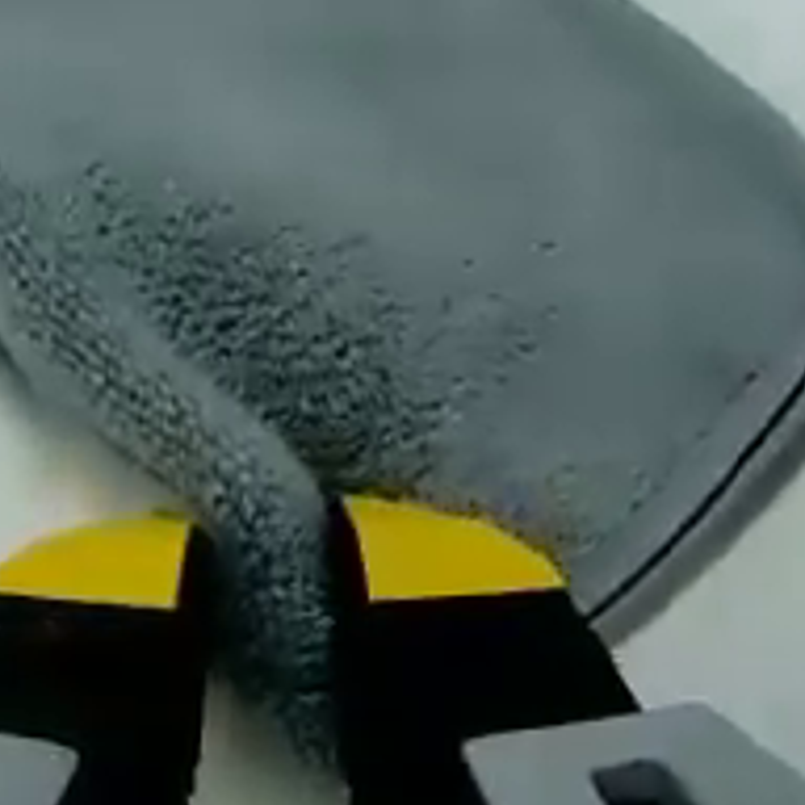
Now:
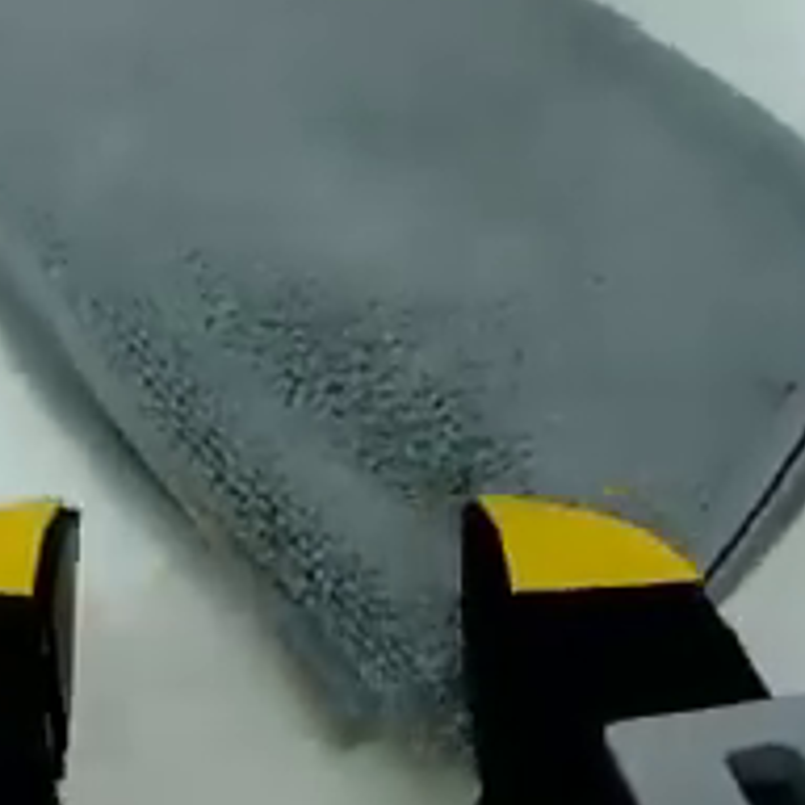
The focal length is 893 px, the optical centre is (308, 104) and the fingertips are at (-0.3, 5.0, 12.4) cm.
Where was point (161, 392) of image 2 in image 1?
[38, 294]
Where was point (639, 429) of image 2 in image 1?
[581, 402]
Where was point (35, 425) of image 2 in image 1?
out of view
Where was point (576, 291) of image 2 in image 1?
[522, 253]
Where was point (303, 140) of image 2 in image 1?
[245, 70]
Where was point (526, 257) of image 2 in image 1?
[470, 212]
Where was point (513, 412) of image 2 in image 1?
[428, 372]
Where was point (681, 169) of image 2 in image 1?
[649, 137]
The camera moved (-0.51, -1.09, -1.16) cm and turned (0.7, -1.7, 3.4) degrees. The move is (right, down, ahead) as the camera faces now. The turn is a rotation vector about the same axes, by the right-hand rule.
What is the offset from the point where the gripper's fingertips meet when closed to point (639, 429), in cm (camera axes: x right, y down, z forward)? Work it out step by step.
Match in image 1: (581, 402)
Lens distortion: too large to triangulate
Depth ≈ 14.4 cm
Right of the camera ≈ 5.9 cm
Down from the camera ≈ 5.8 cm
Offset = (right, down, depth) - fingertips = (5.9, 5.8, 14.4) - (-0.3, 5.0, 12.4) = (6.2, 0.8, 2.0) cm
If I closed now, would that point be between the fingertips? no
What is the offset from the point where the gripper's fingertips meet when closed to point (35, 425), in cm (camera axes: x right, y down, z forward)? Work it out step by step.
Match in image 1: out of view, so can't triangulate
Depth ≈ 15.1 cm
Right of the camera ≈ -5.0 cm
Down from the camera ≈ 5.9 cm
Offset = (right, down, depth) - fingertips = (-5.0, 5.9, 15.1) - (-0.3, 5.0, 12.4) = (-4.7, 0.9, 2.7) cm
If I closed now, would that point be between the fingertips? no
